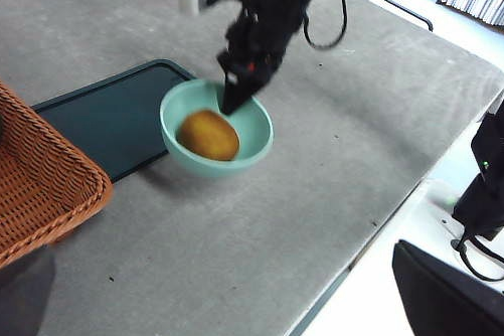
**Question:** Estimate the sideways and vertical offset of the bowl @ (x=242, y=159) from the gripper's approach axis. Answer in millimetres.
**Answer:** 18 mm to the right, 125 mm down

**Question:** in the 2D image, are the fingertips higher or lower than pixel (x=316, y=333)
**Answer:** higher

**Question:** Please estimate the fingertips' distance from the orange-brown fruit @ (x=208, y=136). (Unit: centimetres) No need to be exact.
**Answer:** 40 cm

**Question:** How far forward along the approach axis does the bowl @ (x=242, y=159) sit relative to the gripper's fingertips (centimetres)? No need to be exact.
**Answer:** 37 cm

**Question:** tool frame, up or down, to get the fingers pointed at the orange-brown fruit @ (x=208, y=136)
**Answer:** down

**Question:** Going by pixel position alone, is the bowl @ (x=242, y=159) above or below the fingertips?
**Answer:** above

